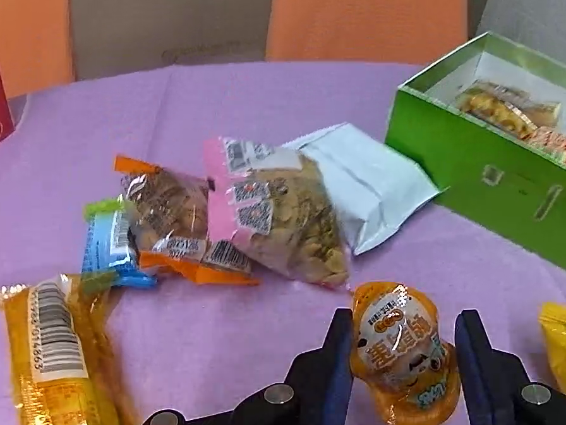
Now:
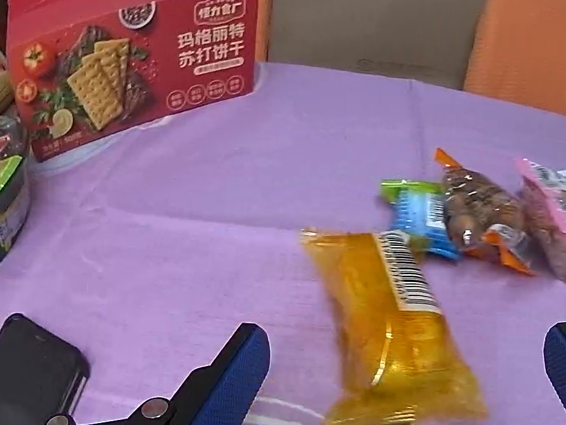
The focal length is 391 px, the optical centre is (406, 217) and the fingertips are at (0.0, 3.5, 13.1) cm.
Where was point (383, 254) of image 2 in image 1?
[29, 315]
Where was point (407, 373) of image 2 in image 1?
out of view
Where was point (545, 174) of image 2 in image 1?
[239, 152]
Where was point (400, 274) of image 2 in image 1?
[40, 337]
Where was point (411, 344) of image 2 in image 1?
[47, 422]
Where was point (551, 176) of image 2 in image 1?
[247, 152]
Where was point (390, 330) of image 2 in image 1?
[30, 407]
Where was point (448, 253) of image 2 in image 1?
[141, 280]
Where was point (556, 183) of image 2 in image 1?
[250, 160]
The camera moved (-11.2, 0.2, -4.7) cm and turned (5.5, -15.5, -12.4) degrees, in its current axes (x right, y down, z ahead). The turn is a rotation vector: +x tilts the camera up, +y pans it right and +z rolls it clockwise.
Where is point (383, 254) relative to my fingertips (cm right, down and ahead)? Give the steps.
Same point in image 1: (29, 315)
Lens distortion: too large to triangulate
Depth by eye ≈ 17.5 cm
Right of the camera = (x - centre x) · depth / focal length = (383 - 406) · 17.5 / 391 = -1.0 cm
Down from the camera = (y - centre y) · depth / focal length = (254 - 217) · 17.5 / 391 = 1.7 cm
Offset = (right, down, depth) - fingertips = (-1.0, 1.7, 17.5) - (0.0, 3.5, 13.1) = (-1.0, -1.8, 4.4) cm
Would the fingertips close on that exact spot? no
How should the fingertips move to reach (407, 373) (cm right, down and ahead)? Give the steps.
Same point in image 1: out of view, so can't triangulate
Depth by eye ≈ 14.1 cm
Right of the camera ≈ 0.0 cm
Down from the camera ≈ 6.0 cm
Offset = (right, down, depth) - fingertips = (0.0, 6.0, 14.1) - (0.0, 3.5, 13.1) = (0.0, 2.5, 1.0) cm
Would the fingertips close on that exact spot? no
